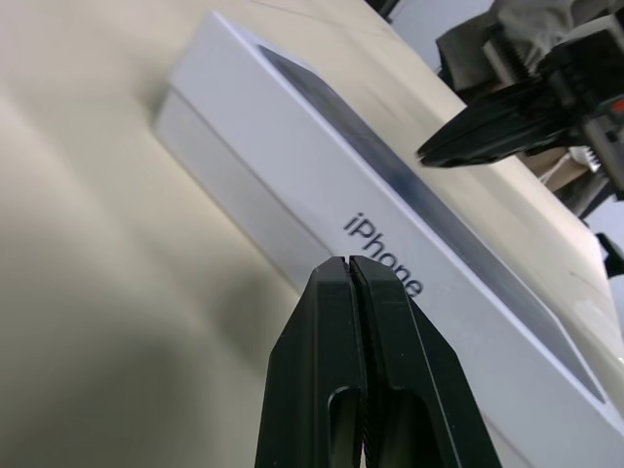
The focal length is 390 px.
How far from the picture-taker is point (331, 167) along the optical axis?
112mm

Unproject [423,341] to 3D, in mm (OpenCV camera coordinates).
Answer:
(19, 18, 65)

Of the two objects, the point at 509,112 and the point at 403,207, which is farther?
the point at 509,112

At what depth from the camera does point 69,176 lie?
10.7 cm

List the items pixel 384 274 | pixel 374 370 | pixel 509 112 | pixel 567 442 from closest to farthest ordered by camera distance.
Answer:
1. pixel 374 370
2. pixel 384 274
3. pixel 567 442
4. pixel 509 112

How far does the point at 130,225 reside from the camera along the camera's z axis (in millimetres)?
109

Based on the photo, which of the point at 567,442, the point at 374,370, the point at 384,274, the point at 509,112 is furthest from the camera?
the point at 509,112

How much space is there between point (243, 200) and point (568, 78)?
163 millimetres

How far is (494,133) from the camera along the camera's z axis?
0.614 feet

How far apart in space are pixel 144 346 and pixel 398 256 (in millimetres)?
71

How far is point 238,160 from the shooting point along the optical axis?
125 millimetres

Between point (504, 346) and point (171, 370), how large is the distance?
9.0cm

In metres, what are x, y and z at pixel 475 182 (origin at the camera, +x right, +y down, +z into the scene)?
(0.154, -0.051, 0.366)

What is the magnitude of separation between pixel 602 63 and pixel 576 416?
0.15 m

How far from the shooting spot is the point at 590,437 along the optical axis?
10.8 cm

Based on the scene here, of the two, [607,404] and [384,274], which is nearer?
[384,274]

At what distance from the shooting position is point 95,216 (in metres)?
0.10

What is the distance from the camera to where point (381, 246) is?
11.2cm

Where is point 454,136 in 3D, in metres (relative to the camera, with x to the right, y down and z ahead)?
(0.070, -0.050, 0.190)

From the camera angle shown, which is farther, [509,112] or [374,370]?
[509,112]

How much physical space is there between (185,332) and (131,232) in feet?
0.11

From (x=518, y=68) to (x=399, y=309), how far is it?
0.656ft

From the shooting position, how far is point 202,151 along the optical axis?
130 millimetres
